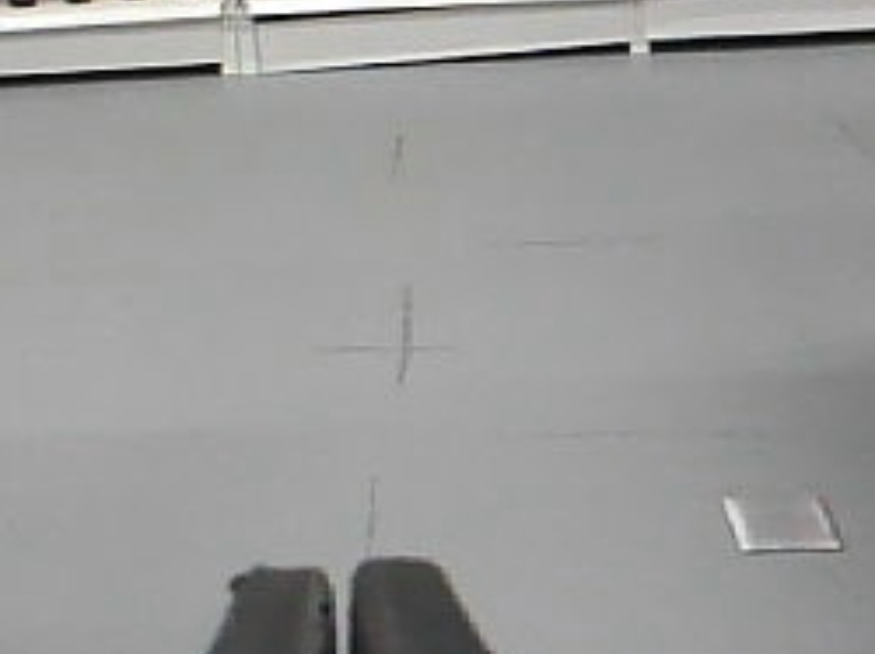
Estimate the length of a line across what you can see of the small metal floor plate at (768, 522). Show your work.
True size ≈ 11.7 cm
Endpoints: (729, 522), (834, 522)
Size in the image = 834 - 729 = 105 px
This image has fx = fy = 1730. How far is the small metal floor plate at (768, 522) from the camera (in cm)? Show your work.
Depth = focal length * true size / size in the image = 1730 * 11.7 / 105 = 192.8 cm
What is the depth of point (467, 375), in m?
2.397
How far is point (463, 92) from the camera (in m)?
3.714
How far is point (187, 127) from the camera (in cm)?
361.2
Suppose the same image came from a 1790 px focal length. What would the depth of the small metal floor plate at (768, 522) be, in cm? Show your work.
Depth = focal length * true size / size in the image = 1790 * 11.7 / 105 = 199.5 cm
